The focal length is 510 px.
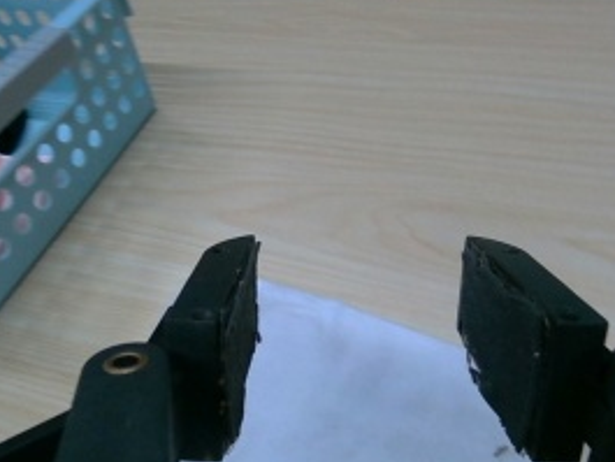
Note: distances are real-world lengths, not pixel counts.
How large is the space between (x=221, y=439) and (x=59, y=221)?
209mm

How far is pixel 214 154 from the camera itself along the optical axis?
280 millimetres

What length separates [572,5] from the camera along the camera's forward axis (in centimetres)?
33.8

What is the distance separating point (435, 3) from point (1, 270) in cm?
32.1

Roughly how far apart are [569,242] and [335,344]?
0.111 m

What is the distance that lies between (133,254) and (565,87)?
9.82 inches

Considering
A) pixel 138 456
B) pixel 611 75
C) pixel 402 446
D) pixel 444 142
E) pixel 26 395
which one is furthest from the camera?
pixel 611 75

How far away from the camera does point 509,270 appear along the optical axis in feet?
0.281

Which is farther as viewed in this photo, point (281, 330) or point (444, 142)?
point (444, 142)

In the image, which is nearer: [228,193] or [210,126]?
[228,193]

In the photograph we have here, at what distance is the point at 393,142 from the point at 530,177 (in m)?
0.071

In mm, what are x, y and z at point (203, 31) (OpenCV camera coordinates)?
(-77, -147, 375)

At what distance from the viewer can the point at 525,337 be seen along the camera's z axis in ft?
0.245

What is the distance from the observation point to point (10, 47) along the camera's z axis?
1.044ft

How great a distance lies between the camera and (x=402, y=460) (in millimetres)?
165

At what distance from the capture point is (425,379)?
181 millimetres

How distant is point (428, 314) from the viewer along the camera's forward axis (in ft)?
0.656

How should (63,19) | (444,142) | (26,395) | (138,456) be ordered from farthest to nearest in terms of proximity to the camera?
1. (444,142)
2. (63,19)
3. (26,395)
4. (138,456)

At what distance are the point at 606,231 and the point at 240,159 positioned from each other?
181 millimetres

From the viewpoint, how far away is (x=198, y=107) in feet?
1.019

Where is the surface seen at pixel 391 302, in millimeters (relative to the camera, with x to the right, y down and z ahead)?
(34, 30, 206)

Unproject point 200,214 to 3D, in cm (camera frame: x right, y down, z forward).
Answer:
(-5.3, -0.8, 25.1)

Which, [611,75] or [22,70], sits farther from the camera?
[611,75]
